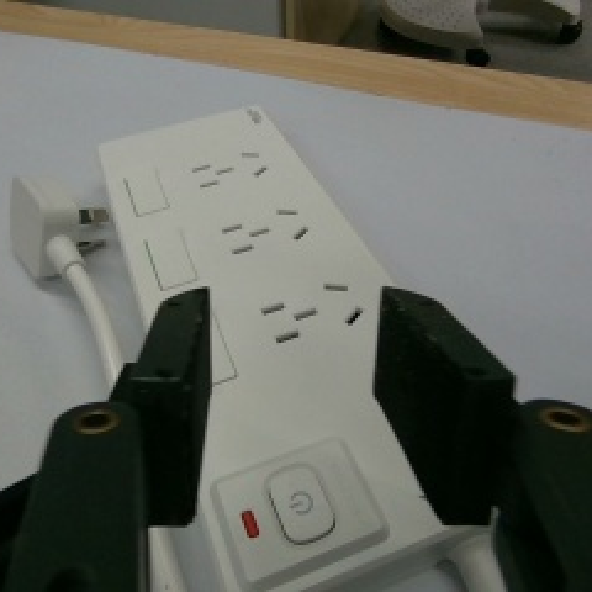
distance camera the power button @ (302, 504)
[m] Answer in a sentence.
The distance from the camera to the power button @ (302, 504) is 0.133 metres.
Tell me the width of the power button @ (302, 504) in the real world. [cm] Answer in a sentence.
For the power button @ (302, 504), the width is 1.3 centimetres.
